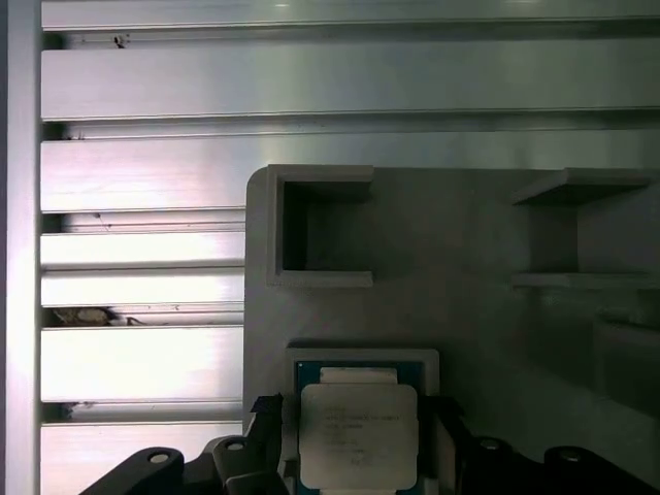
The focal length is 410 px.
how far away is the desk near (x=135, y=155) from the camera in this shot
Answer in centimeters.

Close to 17.2 cm.

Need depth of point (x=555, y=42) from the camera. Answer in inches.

It's 6.8 in away.

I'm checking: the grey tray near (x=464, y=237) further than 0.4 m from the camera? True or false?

False

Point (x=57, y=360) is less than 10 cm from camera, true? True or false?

False

